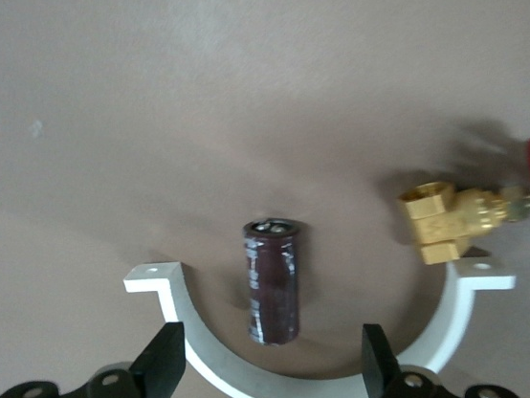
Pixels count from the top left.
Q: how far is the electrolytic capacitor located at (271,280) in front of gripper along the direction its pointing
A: Estimated 23mm.
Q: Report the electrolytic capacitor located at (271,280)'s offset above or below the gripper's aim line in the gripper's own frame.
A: You'd move 24mm up.
